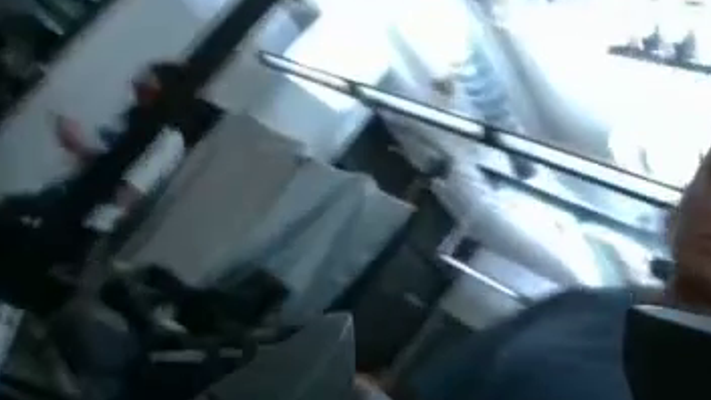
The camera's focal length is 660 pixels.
point (5, 380) distance to camera (cm) ... 89.0
point (647, 378) distance to camera (cm) ... 8.9
point (25, 394) distance to camera (cm) ... 90.2
point (318, 346) distance to camera (cm) ... 9.3
point (639, 376) distance to camera (cm) ... 9.1
point (35, 233) distance to camera (cm) ... 80.9
point (303, 348) distance to camera (cm) ... 9.2
distance point (303, 348) to point (318, 346) (cm) ... 0.2
